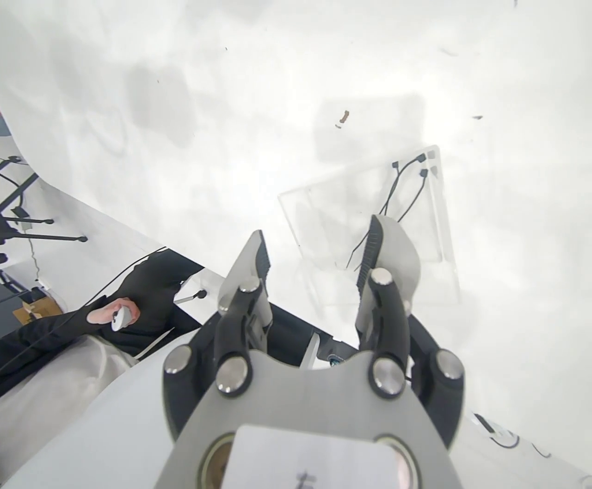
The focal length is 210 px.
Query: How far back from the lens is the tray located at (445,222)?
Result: 0.145 m
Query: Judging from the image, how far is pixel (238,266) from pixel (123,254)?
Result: 2.365 m
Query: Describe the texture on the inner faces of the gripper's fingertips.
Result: The inner faces of the fingertips are dark and ridged.
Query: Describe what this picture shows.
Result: A two-fingered gripper is held open over a white surface with a clear tray and black cables on it, while a person in dark sleeves sits at the left holding a white object.
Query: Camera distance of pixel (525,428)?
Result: 0.191 m
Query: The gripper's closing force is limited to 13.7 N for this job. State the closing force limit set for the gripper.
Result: 13.7 N
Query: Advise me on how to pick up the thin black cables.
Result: Grip them gently near the connector ends and lift slowly so they don't snag or get pulled tight.
